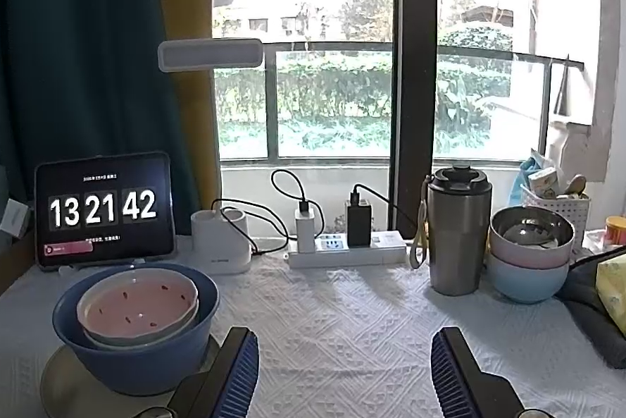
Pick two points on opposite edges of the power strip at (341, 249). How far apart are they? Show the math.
Actual size ~ 19.0 cm
Edge pixels: (286, 252), (407, 247)
Size in pixels = sqrt((407 - 286)**2 + (252 - 247)**2) = 121 px
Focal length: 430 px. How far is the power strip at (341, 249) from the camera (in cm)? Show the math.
Distance = focal length * actual size / size in pixels = 430 * 19.0 / 121 = 67.5 cm
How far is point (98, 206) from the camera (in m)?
0.629
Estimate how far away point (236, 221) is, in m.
0.666
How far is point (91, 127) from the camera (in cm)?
64.3
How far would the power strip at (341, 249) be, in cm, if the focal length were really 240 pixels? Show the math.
Distance = focal length * actual size / size in pixels = 240 * 19.0 / 121 = 37.7 cm
